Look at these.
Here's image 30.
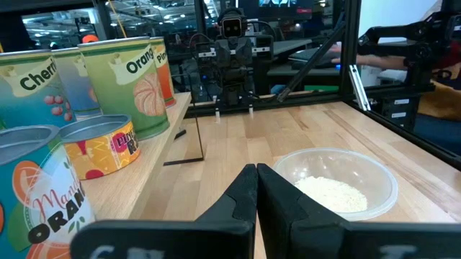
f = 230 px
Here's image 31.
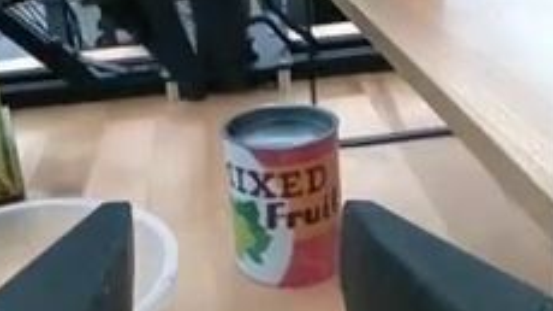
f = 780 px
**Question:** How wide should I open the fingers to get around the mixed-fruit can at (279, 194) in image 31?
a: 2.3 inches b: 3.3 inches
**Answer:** a: 2.3 inches

